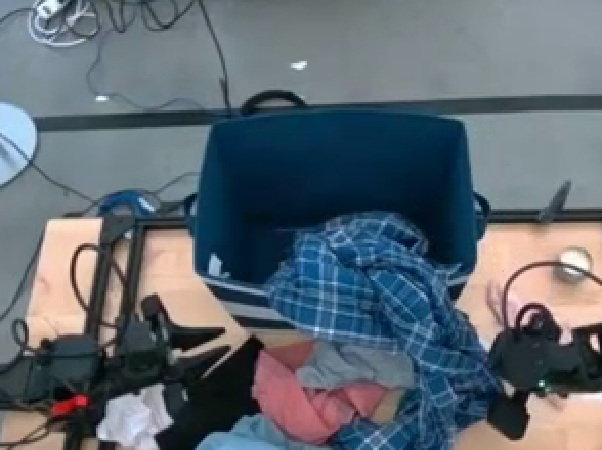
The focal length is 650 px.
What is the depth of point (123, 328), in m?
0.84
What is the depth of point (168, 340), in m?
0.90
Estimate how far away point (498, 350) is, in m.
0.87
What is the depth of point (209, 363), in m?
0.89
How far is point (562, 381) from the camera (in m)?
0.80
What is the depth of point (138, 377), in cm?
85.8
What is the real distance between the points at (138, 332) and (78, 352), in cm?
7.3
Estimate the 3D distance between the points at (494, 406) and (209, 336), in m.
0.41
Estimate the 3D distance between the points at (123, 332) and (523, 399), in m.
0.55
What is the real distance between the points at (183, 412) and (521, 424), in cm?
45.1
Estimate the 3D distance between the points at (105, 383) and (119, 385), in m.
0.02
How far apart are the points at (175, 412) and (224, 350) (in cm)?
11.0
